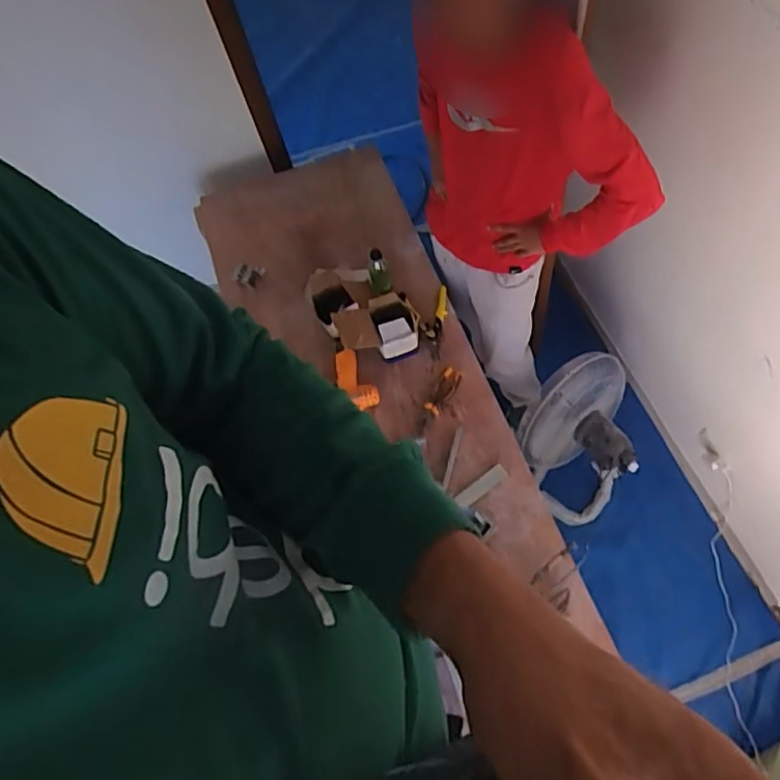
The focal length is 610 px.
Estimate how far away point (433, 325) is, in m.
1.689
